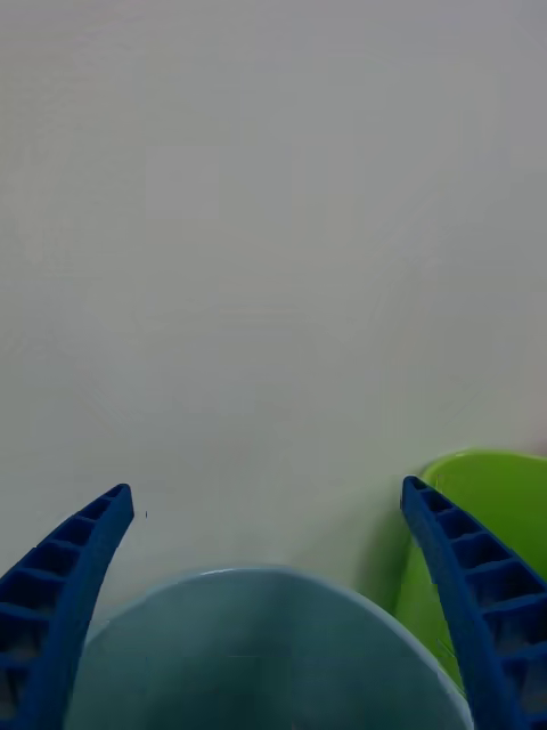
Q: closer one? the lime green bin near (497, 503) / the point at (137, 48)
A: I'd say the point at (137, 48).
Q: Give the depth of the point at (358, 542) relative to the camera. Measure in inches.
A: That's 12.1 inches.
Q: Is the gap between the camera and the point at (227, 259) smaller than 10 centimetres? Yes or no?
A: No.
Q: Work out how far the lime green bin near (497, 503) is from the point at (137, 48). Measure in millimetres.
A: Just about 365 millimetres.
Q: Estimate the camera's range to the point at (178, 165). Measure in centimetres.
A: 18.2 centimetres from the camera.
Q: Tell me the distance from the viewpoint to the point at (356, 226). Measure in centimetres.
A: 22.6 centimetres from the camera.
